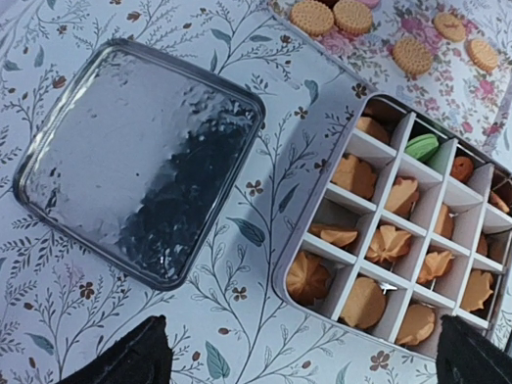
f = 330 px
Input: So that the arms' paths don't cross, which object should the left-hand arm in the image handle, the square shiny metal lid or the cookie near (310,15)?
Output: the square shiny metal lid
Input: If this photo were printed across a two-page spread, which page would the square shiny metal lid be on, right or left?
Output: left
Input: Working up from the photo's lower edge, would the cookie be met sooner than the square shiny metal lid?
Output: no
